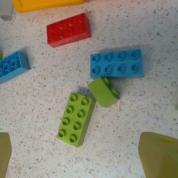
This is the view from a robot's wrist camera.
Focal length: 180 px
1. How wide must the gripper open to fit around the red two-by-four at x=68, y=29?
Around 3.5 centimeters, I'd say.
2. what is distance of the small lime block at x=104, y=91 to the camera
It's roughly 20.7 centimeters from the lens.
3. Quick question, how long is the red two-by-four at x=68, y=29?
Roughly 6.5 centimeters.
4. Tell me how far into the scene the blue two-by-four at x=116, y=64 sits, measured from the camera.
The camera is 22.0 centimeters from the blue two-by-four at x=116, y=64.
